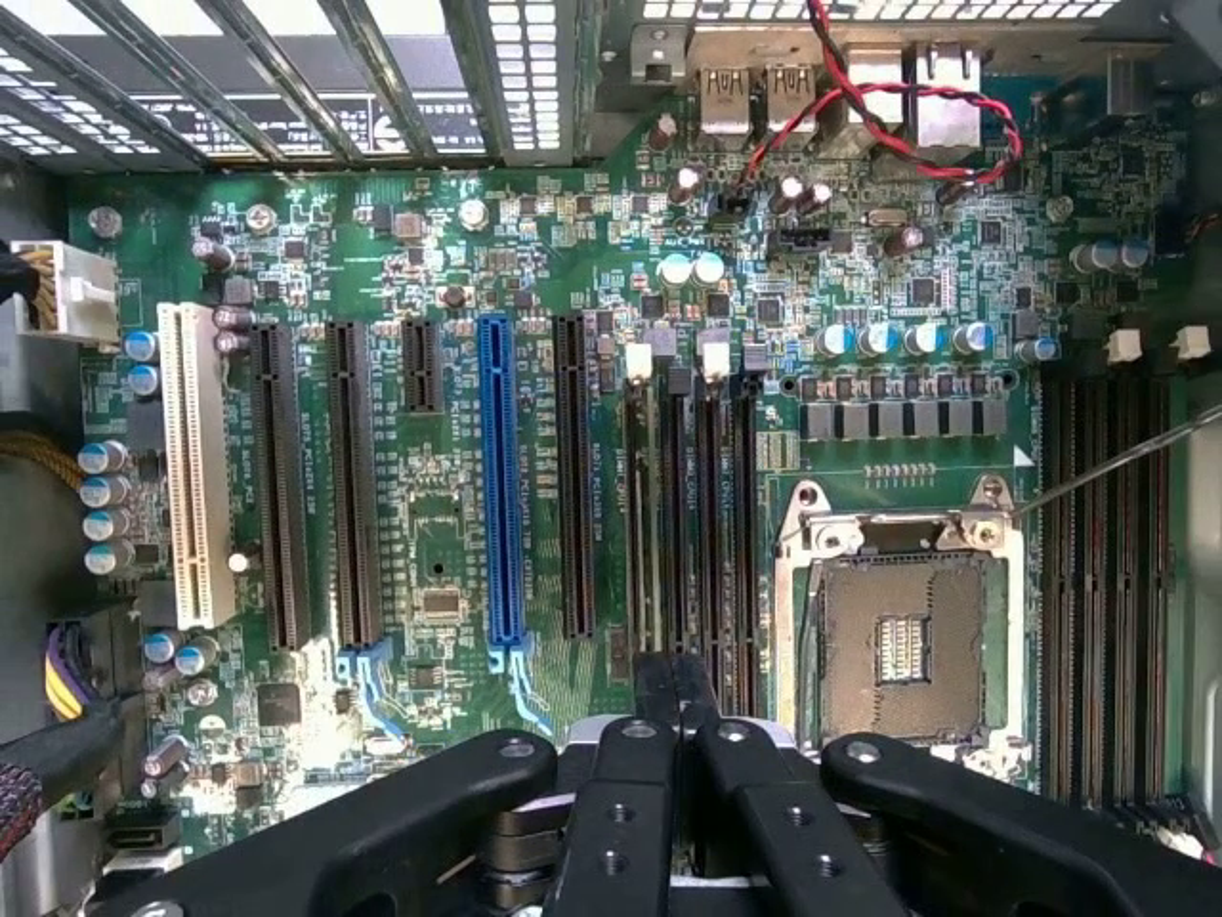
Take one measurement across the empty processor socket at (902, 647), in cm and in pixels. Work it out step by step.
Physical size ~ 4.9 cm
Edges: (823, 645), (979, 650)
Size in the image = sqrt((979 - 823)**2 + (650 - 645)**2) = 156 px
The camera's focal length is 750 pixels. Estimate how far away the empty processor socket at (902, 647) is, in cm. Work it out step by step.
Distance from the camera = focal length * physical size / size in the image = 750 * 4.9 / 156 = 23.6 cm
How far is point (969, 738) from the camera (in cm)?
22.5
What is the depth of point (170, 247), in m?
0.206
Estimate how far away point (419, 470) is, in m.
0.215
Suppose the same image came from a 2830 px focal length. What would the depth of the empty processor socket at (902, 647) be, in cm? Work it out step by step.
Distance from the camera = focal length * physical size / size in the image = 2830 * 4.9 / 156 = 88.9 cm
